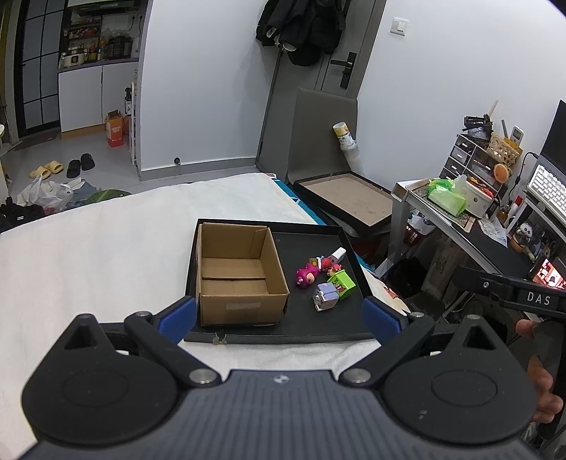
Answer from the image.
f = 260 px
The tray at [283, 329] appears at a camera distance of 49 cm.
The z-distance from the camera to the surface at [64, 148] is 172 cm.
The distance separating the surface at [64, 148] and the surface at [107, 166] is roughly 73 cm.
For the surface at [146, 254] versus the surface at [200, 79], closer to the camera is the surface at [146, 254].
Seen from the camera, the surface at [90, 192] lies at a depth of 134 cm.
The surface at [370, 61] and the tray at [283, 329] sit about 123 cm from each other.
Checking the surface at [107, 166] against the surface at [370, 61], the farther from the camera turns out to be the surface at [107, 166].
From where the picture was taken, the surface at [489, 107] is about 63 cm away.
